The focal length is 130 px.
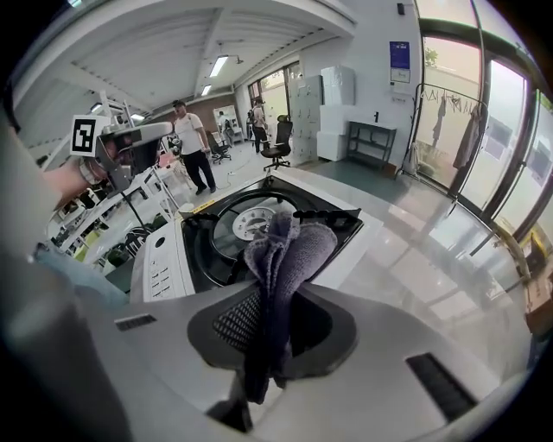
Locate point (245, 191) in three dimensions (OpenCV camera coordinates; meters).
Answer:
(-0.061, -0.051, 0.248)

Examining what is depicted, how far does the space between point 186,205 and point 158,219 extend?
0.452 m

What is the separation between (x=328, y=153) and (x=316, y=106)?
2.887 ft

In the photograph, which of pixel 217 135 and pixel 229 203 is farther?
pixel 217 135

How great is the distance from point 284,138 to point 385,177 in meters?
1.920

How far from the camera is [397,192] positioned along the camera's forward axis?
1344 millimetres

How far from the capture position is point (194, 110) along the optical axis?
3.971m

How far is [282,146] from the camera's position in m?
2.386

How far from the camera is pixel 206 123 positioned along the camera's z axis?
452.3 cm

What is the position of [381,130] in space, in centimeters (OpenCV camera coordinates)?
(145.9, -122.3, 135.3)

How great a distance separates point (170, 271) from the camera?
0.442ft

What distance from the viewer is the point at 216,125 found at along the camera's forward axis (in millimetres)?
4717

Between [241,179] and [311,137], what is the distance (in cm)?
169.4

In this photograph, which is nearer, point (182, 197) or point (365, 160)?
point (365, 160)

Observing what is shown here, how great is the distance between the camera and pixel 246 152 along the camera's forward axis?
413.6 centimetres

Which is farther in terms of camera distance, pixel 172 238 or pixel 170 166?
pixel 170 166

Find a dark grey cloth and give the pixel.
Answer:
(285, 250)

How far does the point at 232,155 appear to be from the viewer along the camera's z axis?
4.116m
